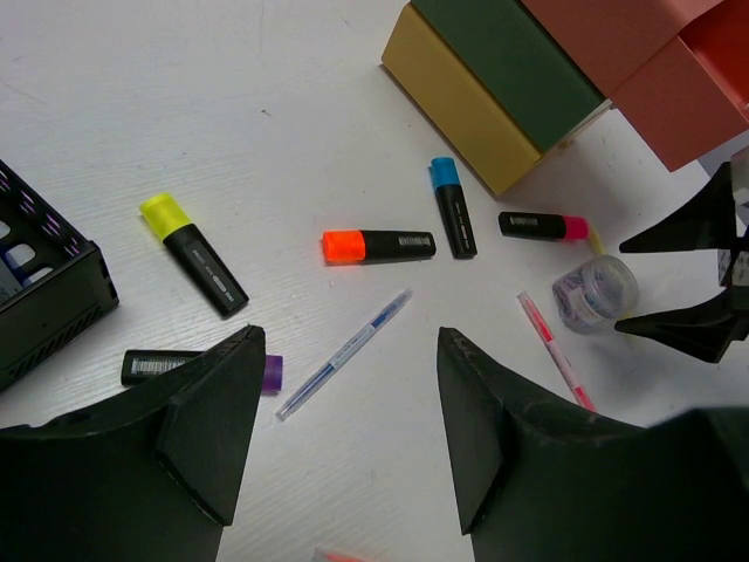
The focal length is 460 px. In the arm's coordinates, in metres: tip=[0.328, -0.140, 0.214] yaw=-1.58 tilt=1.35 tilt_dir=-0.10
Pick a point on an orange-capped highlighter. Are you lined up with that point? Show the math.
Orange-capped highlighter: at (344, 246)
Spot straight below the gripper: (256, 426)
Error right in the picture ≈ 0.055 m
Error up in the picture ≈ 0.147 m
Picture right, in the arm's axes = (cos(yaw), sin(yaw)) = (cos(-1.58), sin(-1.58)) = (-0.009, -1.000)
Picture up, in the arm's axes = (-sin(yaw), cos(yaw)) = (1.000, -0.009)
Move = error right · picture right + error up · picture up = 0.055 · (-0.009, -1.000) + 0.147 · (1.000, -0.009) = (0.147, -0.056) m
Target = tip + move = (0.328, -0.140) + (0.147, -0.056) = (0.475, -0.196) m
Length of the move = √(0.147² + (-0.056)²) = 0.157 m
Lined up (within 0.02 m)? 0.157 ≥ 0.02, so no
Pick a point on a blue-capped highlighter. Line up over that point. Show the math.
Blue-capped highlighter: at (453, 210)
Spot straight below the gripper: (256, 426)
Error right in the picture ≈ 0.163 m
Error up in the picture ≈ 0.208 m
Picture right, in the arm's axes = (cos(yaw), sin(yaw)) = (cos(-1.58), sin(-1.58)) = (-0.009, -1.000)
Picture up, in the arm's axes = (-sin(yaw), cos(yaw)) = (1.000, -0.009)
Move = error right · picture right + error up · picture up = 0.163 · (-0.009, -1.000) + 0.208 · (1.000, -0.009) = (0.207, -0.165) m
Target = tip + move = (0.328, -0.140) + (0.207, -0.165) = (0.535, -0.305) m
Length of the move = √(0.207² + (-0.165)²) = 0.265 m
Lined up to begin with (within 0.02 m)? 0.265 ≥ 0.02, so no
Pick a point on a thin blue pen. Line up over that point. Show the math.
Thin blue pen: at (355, 344)
Spot straight below the gripper: (256, 426)
Error right in the picture ≈ 0.070 m
Error up in the picture ≈ 0.067 m
Picture right, in the arm's axes = (cos(yaw), sin(yaw)) = (cos(-1.58), sin(-1.58)) = (-0.009, -1.000)
Picture up, in the arm's axes = (-sin(yaw), cos(yaw)) = (1.000, -0.009)
Move = error right · picture right + error up · picture up = 0.070 · (-0.009, -1.000) + 0.067 · (1.000, -0.009) = (0.066, -0.071) m
Target = tip + move = (0.328, -0.140) + (0.066, -0.071) = (0.394, -0.211) m
Length of the move = √(0.066² + (-0.071)²) = 0.097 m
Lined up to begin with (within 0.02 m)? 0.097 ≥ 0.02, so no
